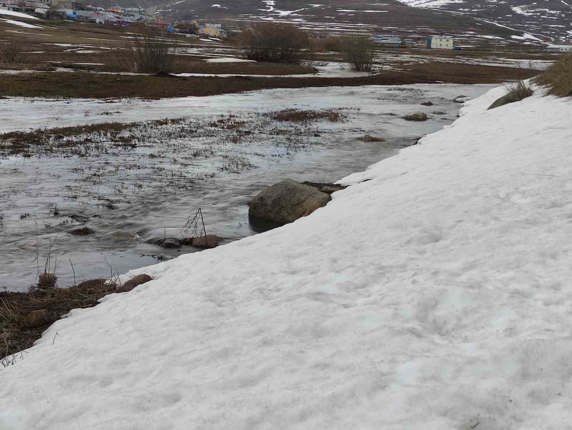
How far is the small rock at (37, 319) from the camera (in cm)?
562.9
